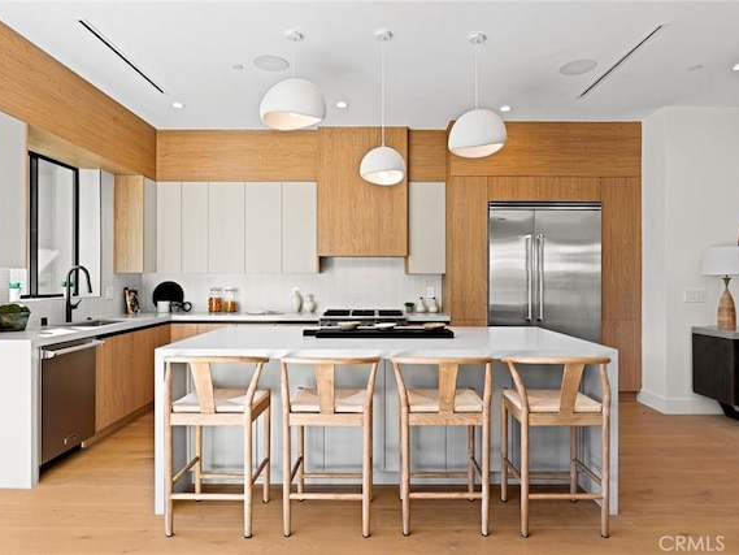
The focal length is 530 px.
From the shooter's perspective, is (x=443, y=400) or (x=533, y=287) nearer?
(x=443, y=400)

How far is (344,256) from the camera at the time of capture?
544 centimetres

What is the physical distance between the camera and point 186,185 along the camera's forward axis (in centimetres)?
544

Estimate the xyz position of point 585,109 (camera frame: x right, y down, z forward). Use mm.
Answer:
(1932, -1502, 4815)

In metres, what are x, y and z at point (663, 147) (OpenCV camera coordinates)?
(2.65, -1.17, 4.86)

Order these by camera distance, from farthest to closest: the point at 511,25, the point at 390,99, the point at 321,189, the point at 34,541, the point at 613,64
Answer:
the point at 321,189 > the point at 390,99 > the point at 613,64 > the point at 511,25 > the point at 34,541

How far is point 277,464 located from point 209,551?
0.76m

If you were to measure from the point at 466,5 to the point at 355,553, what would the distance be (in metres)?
2.85

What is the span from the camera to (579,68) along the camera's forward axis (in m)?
3.84

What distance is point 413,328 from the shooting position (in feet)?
10.9

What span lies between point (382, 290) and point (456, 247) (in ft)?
3.28

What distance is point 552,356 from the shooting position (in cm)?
268

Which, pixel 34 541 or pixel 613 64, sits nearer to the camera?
pixel 34 541

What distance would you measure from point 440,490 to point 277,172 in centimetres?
357

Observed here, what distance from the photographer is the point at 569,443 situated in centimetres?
310

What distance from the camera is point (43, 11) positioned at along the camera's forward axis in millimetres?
2947

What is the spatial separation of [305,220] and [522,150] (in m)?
2.24

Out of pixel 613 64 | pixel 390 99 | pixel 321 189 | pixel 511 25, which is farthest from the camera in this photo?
pixel 321 189

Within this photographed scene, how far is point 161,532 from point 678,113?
517 centimetres

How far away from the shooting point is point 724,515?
2.76 meters

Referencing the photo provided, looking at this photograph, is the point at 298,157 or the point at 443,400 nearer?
the point at 443,400

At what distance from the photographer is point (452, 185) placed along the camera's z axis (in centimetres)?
521

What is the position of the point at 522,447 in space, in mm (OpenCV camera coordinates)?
(730, 810, 2555)
